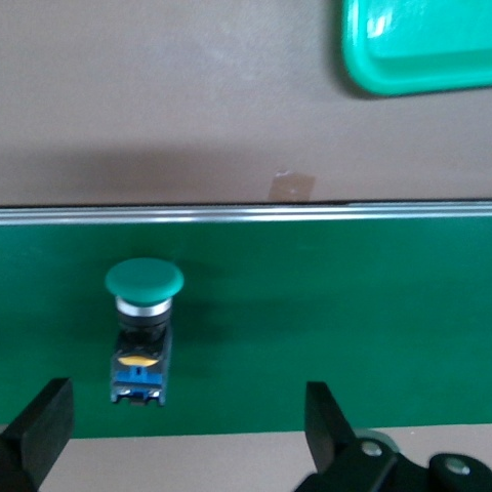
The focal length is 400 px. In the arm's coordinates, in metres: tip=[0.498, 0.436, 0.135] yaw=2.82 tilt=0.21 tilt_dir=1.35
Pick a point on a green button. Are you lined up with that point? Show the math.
Green button: at (142, 330)
Where the gripper would land: (196, 310)
Offset right in the picture ≈ -0.028 m
Offset up in the picture ≈ 0.001 m
Picture right, in the arm's axes = (cos(yaw), sin(yaw)) = (cos(2.82), sin(2.82)) = (-0.949, 0.316)
Picture up, in the arm's axes = (-sin(yaw), cos(yaw)) = (-0.316, -0.949)
Move = offset right × picture right + offset up × picture up = -0.028 × (-0.949, 0.316) + 0.001 × (-0.316, -0.949) = (0.026, -0.010) m
Target = tip + move = (0.498, 0.436) + (0.026, -0.010) = (0.524, 0.426) m
Length of the move = √(0.026² + (-0.010)²) = 0.028 m
Lined up (within 0.02 m)? 0.028 ≥ 0.02, so no
